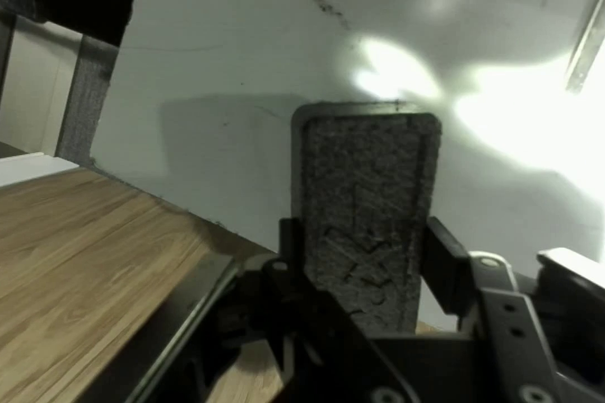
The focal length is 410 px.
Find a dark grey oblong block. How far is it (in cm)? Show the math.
Location: (366, 146)
Edge pixels: (301, 217), (426, 218)
Apparent size = sqrt((426 - 301)^2 + (218 - 217)^2) = 125 px
Real size ≈ 4.7 cm
Distance = focal length * real size / apparent size = 410 * 4.7 / 125 = 15.4 cm
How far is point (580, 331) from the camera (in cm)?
11.3
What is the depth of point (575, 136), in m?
0.20
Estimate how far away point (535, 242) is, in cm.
21.1
